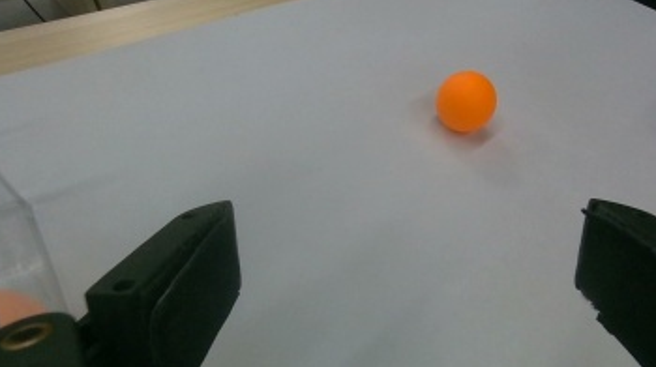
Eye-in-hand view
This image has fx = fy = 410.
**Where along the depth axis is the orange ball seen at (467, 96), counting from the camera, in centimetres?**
about 25.7 centimetres

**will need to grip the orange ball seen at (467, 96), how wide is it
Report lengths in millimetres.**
about 38 millimetres

